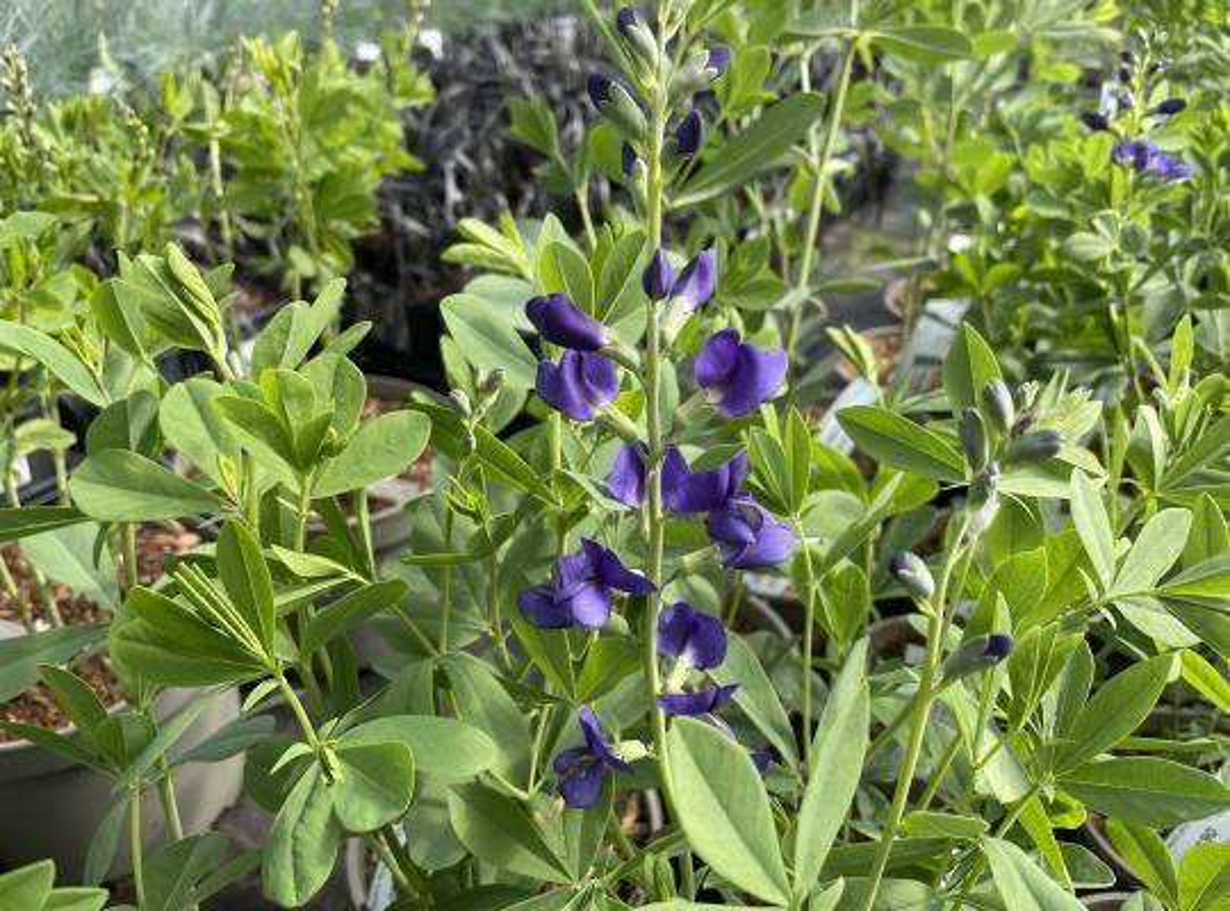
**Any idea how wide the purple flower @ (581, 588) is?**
1.9 cm

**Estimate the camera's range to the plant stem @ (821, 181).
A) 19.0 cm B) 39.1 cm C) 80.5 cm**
C

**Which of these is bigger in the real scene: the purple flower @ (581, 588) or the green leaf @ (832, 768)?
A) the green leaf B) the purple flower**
A

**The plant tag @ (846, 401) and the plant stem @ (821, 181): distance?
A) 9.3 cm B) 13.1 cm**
B

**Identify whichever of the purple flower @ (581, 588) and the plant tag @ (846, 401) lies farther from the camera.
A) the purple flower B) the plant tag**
B

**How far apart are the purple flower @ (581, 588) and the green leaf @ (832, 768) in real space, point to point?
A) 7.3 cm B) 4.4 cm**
A

